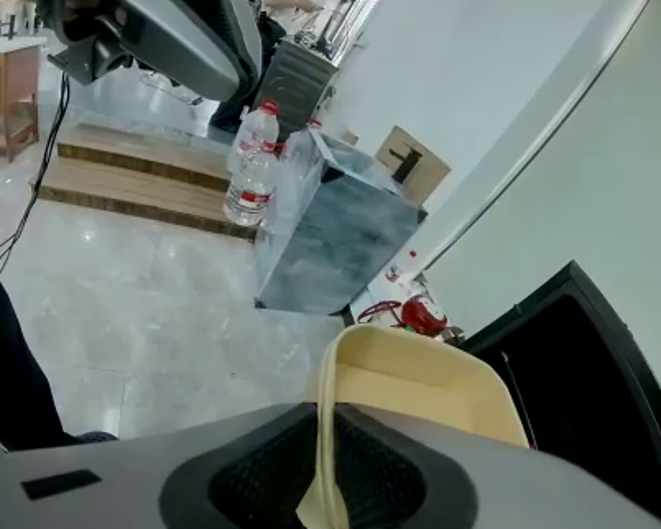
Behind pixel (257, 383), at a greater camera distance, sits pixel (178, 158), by 1.7 feet.
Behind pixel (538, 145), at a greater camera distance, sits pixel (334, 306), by 2.0 feet.
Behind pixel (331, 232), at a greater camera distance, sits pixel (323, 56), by 2.3 feet.
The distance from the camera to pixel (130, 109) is 5.5 feet.
